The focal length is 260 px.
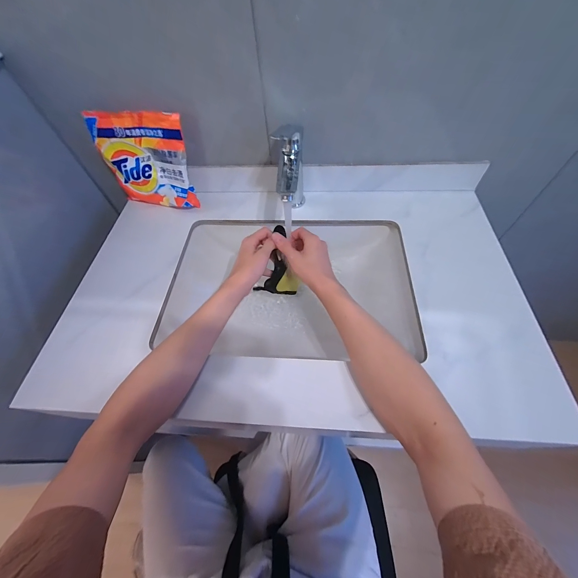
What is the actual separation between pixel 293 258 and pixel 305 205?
199 millimetres

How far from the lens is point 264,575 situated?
17.73 inches

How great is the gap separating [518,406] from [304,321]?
36.1 centimetres

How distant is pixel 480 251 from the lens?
1.602 ft

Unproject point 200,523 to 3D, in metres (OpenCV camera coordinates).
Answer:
(-0.175, 0.463, 0.521)

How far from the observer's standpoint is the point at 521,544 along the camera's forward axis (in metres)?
0.195

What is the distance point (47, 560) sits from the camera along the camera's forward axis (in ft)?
0.666

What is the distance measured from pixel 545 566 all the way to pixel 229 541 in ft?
1.754

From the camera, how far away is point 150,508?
1.757 feet

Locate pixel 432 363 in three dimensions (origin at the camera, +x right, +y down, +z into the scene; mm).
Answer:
(215, 111, 393)

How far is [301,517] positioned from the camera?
0.517 m

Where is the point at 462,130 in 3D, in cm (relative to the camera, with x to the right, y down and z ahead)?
(32.8, -30.1, 49.9)

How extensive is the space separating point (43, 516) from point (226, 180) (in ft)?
1.934

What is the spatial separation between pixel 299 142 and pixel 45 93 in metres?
0.488

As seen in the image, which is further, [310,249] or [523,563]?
[310,249]

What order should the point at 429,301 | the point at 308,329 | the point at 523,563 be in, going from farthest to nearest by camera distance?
the point at 308,329
the point at 429,301
the point at 523,563

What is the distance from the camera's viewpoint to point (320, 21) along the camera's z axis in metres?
0.384

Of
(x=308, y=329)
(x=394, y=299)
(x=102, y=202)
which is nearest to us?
(x=394, y=299)

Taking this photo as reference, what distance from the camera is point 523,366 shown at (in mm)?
379

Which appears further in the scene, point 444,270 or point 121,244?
point 121,244

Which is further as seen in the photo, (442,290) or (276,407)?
(442,290)

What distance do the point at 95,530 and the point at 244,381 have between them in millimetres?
206

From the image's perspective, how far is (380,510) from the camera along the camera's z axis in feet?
2.042
